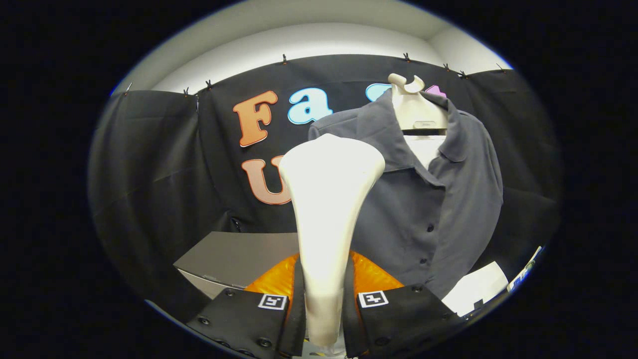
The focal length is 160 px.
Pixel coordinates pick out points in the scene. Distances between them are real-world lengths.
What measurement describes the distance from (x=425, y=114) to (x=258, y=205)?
1.203 m

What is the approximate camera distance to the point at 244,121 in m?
0.928

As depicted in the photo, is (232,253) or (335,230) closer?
(335,230)

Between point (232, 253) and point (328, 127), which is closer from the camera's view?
point (328, 127)

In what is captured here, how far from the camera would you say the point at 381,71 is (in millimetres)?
798

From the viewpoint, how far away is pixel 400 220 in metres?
0.294

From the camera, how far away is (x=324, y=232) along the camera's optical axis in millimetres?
106

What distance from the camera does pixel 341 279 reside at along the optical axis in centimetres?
9.8

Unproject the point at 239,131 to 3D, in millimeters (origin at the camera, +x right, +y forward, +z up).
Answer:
(-578, 950, 402)

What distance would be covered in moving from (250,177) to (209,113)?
0.678m

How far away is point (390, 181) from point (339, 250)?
222mm

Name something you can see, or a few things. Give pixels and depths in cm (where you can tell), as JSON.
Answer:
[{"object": "dark grey buttoned shirt", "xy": [423, 199], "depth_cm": 27.6}, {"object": "white garment steamer", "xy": [326, 209]}, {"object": "cream hanger stand", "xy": [413, 107]}]

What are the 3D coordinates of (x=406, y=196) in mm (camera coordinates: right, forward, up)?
(162, 282, -32)

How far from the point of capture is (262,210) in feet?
3.808

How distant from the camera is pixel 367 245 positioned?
1.031 feet

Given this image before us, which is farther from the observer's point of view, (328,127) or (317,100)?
(317,100)

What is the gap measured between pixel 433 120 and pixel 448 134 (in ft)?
0.162

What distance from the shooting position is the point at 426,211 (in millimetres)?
280
